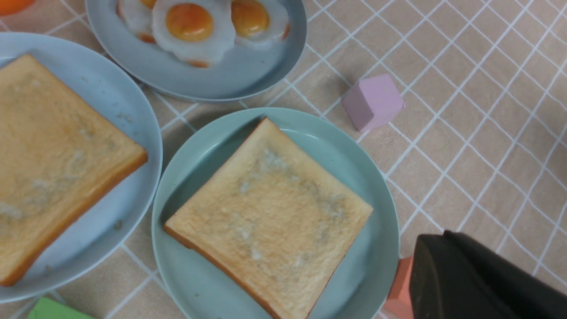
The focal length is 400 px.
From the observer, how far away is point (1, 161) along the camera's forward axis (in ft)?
0.844

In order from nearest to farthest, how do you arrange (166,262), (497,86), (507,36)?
(166,262) < (497,86) < (507,36)

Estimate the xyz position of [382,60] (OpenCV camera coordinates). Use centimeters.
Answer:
(9.9, -10.7, 40.9)

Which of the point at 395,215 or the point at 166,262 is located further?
the point at 395,215

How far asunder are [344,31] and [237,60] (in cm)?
12.4

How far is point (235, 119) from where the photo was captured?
0.318 metres

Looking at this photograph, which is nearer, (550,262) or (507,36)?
(550,262)

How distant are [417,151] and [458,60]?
0.136 m

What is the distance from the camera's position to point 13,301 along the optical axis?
229 millimetres

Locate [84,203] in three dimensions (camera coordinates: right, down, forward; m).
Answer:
(-0.132, 0.025, 0.263)

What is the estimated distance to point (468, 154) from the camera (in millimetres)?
394

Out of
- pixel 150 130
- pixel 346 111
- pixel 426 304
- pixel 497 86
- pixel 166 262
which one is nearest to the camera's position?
pixel 426 304

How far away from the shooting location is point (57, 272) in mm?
252

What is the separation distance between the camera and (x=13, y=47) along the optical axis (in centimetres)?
28.9

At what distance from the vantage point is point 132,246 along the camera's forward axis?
276 mm

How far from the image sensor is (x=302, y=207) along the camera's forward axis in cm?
30.1

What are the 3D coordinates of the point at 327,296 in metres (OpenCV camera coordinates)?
(0.031, 0.099, 0.299)

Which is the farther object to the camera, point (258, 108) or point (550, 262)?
point (550, 262)

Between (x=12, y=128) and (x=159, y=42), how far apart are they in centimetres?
12.8

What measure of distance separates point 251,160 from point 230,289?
0.310 ft

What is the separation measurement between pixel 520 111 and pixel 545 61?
0.327ft

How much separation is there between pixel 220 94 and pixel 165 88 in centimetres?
4.5

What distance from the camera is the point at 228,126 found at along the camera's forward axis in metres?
0.318
